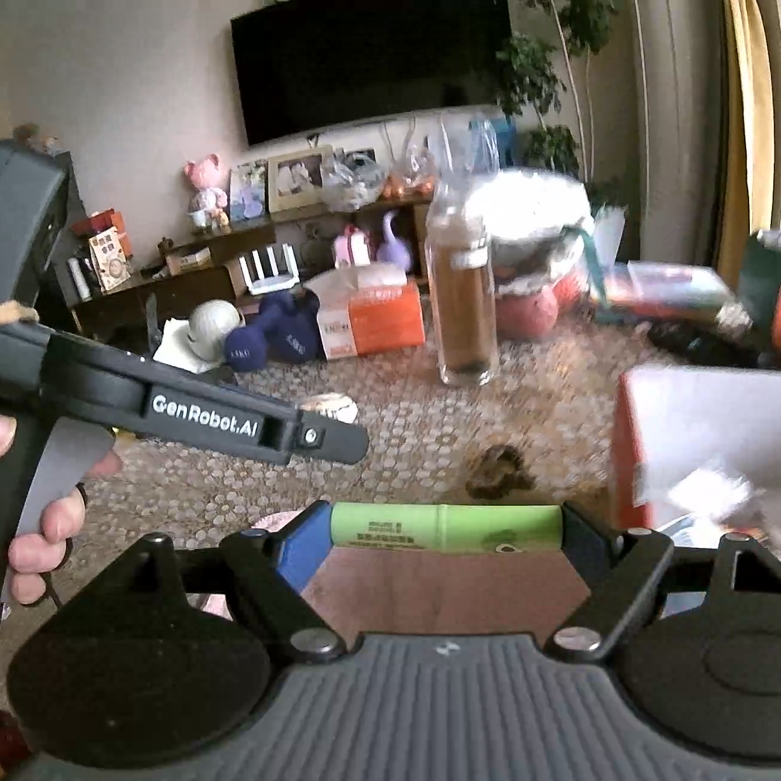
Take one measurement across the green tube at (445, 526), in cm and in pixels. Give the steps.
True span ≈ 1.6 cm
Edge pixels: (445, 552), (446, 504)
Span in pixels = √((446 - 445)² + (552 - 504)²) = 48 px
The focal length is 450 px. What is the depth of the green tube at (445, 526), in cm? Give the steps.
Distance = focal length · true span / span in pixels = 450 · 1.6 / 48 = 15.0 cm
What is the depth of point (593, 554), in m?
0.105
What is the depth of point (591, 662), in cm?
5.1
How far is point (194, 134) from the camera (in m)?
1.731
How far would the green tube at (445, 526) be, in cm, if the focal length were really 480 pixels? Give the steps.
Distance = focal length · true span / span in pixels = 480 · 1.6 / 48 = 16.0 cm
